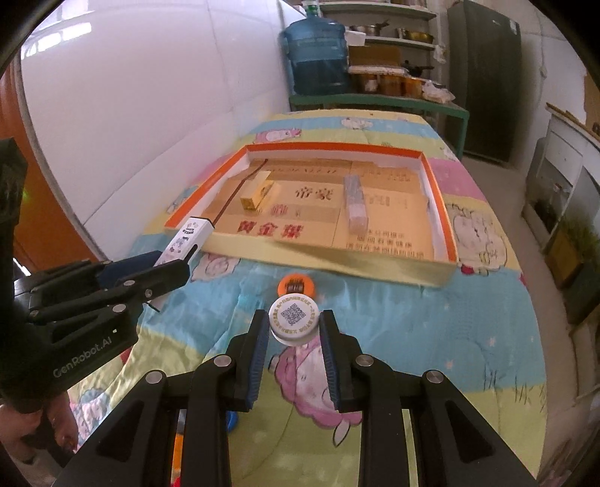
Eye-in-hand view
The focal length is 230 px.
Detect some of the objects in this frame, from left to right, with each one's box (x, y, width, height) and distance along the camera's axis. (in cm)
shallow cardboard box: [167, 142, 290, 144]; 16.2 cm
yellow small box: [240, 171, 34, 40]; 27.4 cm
orange round cap: [278, 273, 37, 26]; 18.8 cm
white plastic bag: [423, 80, 32, 24]; 68.7 cm

